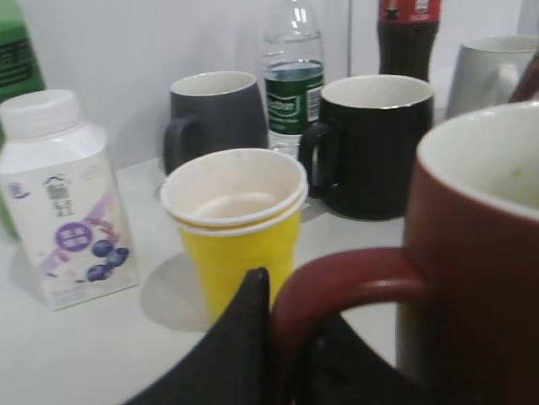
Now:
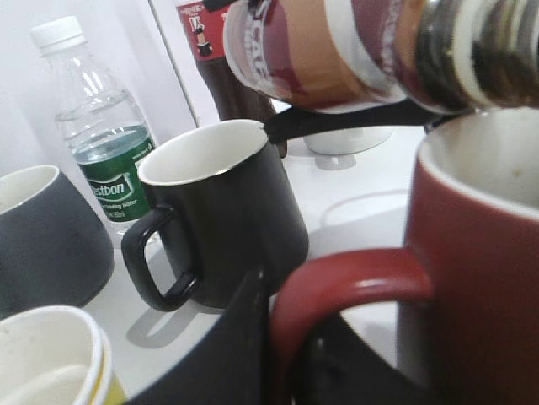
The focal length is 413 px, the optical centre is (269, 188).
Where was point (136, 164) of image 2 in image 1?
[309, 91]
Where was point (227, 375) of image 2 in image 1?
on the gripper
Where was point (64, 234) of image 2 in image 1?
[245, 126]
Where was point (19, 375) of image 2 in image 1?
[232, 188]
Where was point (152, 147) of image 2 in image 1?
[323, 82]
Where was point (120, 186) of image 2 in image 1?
[291, 104]
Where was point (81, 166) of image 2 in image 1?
[266, 81]
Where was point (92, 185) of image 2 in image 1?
[269, 98]
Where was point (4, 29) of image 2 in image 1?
out of view
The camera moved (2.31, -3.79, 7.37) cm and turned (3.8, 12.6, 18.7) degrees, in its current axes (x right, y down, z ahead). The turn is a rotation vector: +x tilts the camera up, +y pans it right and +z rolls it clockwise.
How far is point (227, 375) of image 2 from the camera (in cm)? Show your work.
In image 1: it moves with the camera, so can't triangulate
Estimated depth ≈ 6.9 cm
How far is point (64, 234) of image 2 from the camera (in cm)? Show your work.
In image 1: (245, 126)
Lens distortion: small
Without the rotation = (245, 126) rotated by (-3.8, -12.6, -18.7) degrees = (138, 178)
Disparity in x = 138 - 64 = 74 px
Pixels from centre = 138 - 269 = -131 px
Depth = (focal length × move right - pixels from centre × move ahead) / disparity = (413 × 2.31 - (-131) × 7.37) / 74 = (954.03 - (-965.47)) / 74 = 1919.5 / 74 = 25.9 cm
